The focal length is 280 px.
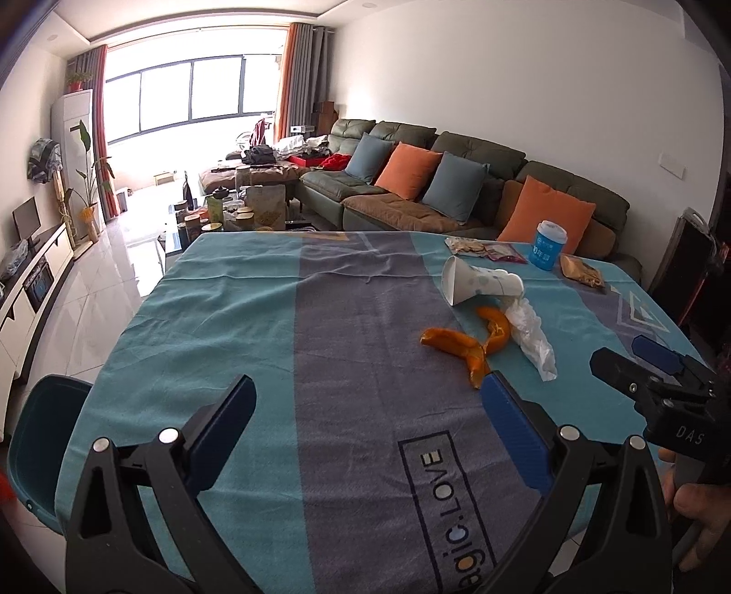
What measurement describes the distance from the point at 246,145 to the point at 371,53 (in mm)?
2133

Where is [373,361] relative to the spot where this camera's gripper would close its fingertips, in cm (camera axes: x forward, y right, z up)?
(10.7, 0.5, -2.2)

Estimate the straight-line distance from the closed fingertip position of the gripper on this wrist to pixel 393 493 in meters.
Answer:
0.092

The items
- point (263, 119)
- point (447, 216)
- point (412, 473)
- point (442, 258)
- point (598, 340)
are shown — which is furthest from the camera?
point (263, 119)

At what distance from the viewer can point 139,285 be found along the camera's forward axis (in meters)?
1.433

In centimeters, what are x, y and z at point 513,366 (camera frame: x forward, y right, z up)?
(24.5, 14.4, -7.0)

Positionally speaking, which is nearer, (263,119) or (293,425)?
(293,425)

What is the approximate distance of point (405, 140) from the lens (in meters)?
1.997

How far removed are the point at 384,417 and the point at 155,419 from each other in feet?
0.587

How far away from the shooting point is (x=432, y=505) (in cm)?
13.8

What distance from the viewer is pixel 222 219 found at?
1.020 metres

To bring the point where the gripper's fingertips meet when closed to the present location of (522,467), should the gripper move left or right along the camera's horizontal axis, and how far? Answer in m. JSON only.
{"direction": "right", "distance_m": 0.050}

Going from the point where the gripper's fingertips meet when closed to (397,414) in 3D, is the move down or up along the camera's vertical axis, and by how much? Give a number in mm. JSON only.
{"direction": "down", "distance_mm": 54}

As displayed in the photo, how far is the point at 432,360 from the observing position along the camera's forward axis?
245 millimetres

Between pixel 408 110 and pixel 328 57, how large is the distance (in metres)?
1.903

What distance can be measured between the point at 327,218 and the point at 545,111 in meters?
1.735

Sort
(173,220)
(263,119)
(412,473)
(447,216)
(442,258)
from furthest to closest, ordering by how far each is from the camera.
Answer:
1. (263,119)
2. (447,216)
3. (173,220)
4. (442,258)
5. (412,473)

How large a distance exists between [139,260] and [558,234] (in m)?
2.521

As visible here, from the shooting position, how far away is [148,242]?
191.7cm

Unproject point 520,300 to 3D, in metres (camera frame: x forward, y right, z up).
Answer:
(0.269, 0.162, -0.005)

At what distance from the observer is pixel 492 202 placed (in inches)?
58.69

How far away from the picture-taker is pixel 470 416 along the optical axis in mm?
198

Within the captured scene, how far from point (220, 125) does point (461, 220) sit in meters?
4.530

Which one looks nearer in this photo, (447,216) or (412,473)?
(412,473)

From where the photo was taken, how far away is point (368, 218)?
1.604 metres

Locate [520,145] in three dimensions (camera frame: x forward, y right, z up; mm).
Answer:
(1475, 1017, 994)

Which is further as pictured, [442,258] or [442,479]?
[442,258]
